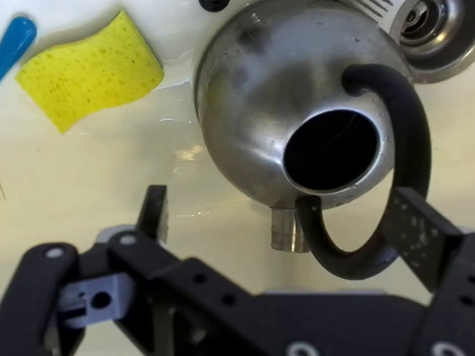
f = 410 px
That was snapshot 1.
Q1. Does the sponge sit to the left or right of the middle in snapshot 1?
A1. Left.

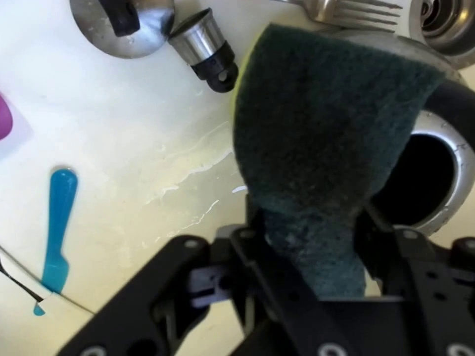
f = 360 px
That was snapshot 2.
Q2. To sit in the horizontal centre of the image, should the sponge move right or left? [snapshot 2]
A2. Left.

